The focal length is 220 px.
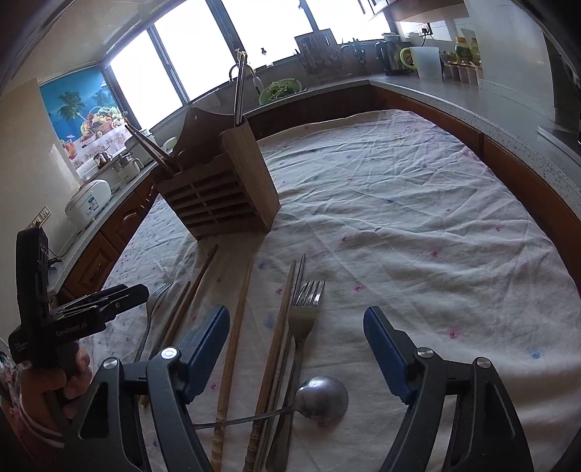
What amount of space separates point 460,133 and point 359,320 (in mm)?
475

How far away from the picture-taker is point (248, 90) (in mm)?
1383

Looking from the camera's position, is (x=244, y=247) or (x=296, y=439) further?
(x=244, y=247)

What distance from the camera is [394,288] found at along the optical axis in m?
0.17

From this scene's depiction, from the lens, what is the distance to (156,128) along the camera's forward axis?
1.63 meters

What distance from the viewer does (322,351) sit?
0.16 metres

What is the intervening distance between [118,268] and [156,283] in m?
0.22

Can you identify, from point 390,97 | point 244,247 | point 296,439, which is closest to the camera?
point 296,439

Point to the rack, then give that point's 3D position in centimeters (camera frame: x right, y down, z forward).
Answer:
(222, 189), at (-8.9, -7.2, 25.5)

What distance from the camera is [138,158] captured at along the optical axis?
124.2cm

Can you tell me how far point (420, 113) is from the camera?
19.87 inches

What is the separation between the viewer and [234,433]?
126 mm

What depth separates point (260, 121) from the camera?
111.9 centimetres

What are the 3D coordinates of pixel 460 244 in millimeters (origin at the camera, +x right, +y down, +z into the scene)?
(158, -4, 172)

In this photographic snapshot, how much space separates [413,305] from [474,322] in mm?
56

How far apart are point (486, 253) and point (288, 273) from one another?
7.93 inches

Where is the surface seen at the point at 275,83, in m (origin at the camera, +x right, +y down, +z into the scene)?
(-0.136, -1.128, 1.216)

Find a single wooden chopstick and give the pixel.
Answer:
[234,327]

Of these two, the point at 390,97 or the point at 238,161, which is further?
the point at 390,97

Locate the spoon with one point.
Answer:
(320, 394)
